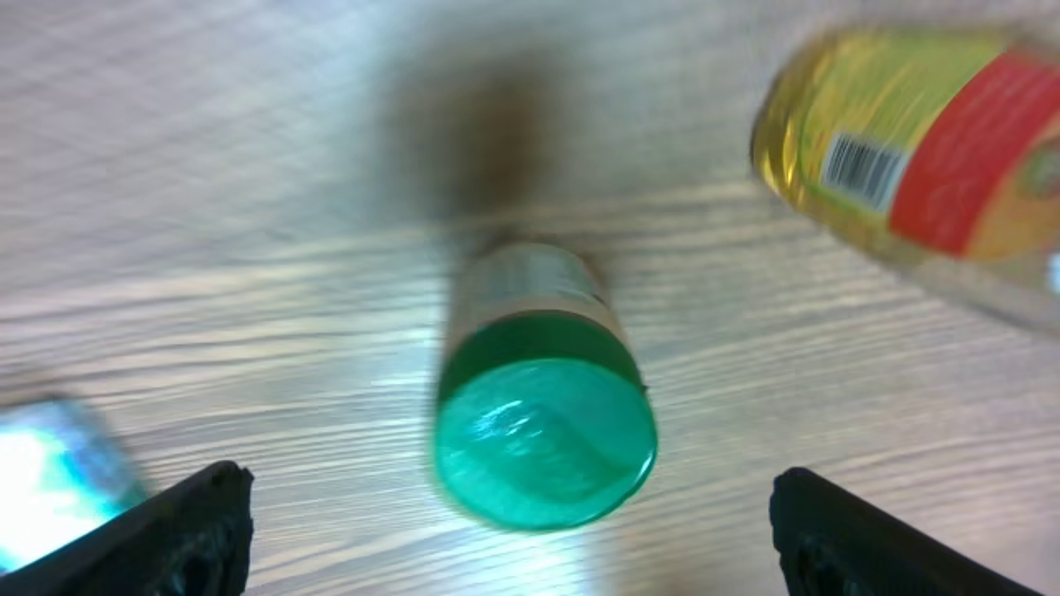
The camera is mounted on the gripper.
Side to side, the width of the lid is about six centimetres.
